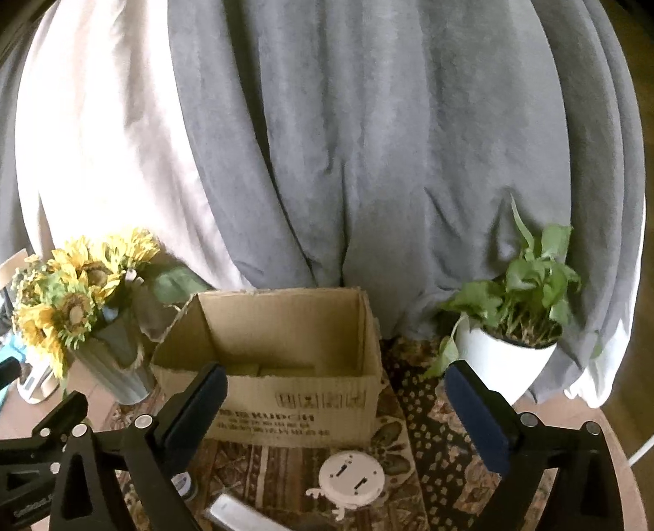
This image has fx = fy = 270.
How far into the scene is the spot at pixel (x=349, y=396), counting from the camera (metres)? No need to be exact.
0.21 metres

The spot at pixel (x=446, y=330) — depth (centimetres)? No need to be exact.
42 centimetres

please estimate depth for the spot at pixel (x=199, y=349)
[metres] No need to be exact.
0.33 metres

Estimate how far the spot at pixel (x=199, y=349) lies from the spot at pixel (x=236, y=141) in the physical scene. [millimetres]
273 millimetres

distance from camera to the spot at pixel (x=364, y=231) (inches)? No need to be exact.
12 inches

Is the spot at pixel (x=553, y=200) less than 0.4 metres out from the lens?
yes

